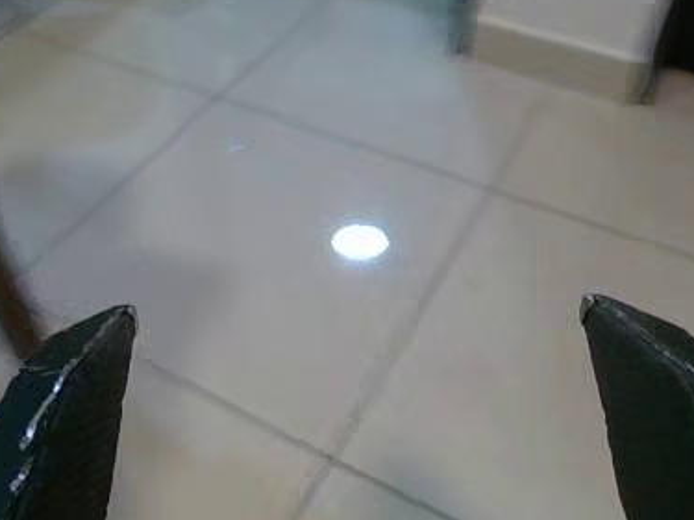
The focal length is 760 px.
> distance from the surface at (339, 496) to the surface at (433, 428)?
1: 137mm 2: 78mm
1: 137mm
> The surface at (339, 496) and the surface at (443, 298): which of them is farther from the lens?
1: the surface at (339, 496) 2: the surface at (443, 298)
2: the surface at (443, 298)
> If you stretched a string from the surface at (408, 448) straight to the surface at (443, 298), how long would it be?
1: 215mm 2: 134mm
1: 215mm
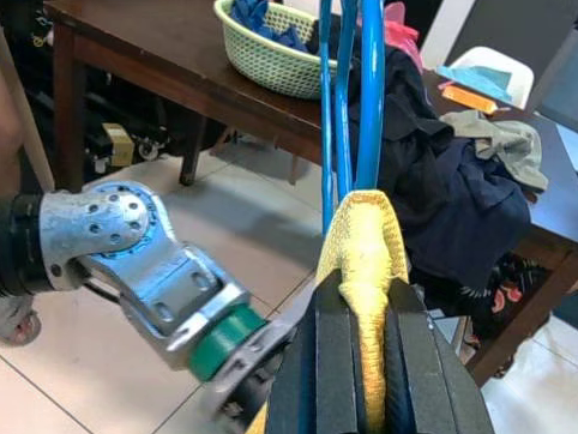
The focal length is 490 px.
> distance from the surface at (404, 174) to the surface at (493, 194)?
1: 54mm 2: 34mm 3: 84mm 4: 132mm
4: 132mm
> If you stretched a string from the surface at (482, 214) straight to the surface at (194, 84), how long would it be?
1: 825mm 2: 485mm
2: 485mm
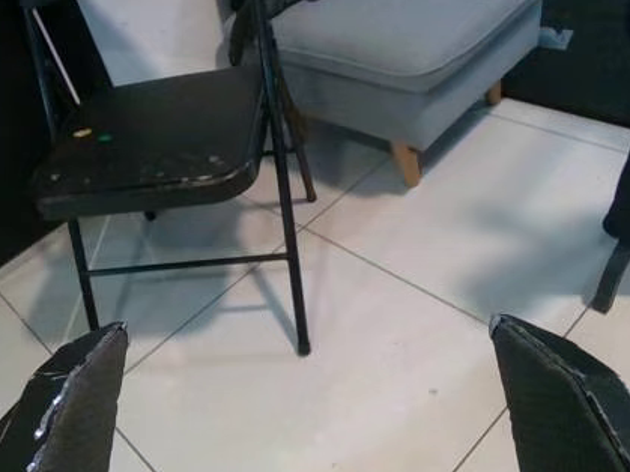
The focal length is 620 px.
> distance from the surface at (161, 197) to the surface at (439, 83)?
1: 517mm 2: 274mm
1: 517mm
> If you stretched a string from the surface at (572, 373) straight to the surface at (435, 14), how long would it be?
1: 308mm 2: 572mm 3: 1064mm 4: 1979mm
3: 1064mm
